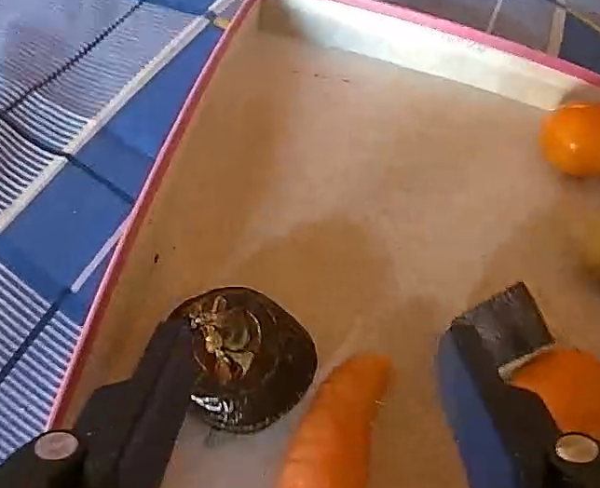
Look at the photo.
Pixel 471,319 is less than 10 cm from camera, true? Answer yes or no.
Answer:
No.
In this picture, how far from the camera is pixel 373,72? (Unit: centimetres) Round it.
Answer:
26 cm.
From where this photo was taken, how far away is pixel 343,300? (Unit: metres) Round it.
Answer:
0.19 m.
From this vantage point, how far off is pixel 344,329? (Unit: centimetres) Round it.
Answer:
19 cm.
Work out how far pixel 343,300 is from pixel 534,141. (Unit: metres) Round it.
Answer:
0.13 m.
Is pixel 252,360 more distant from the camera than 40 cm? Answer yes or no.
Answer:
No.
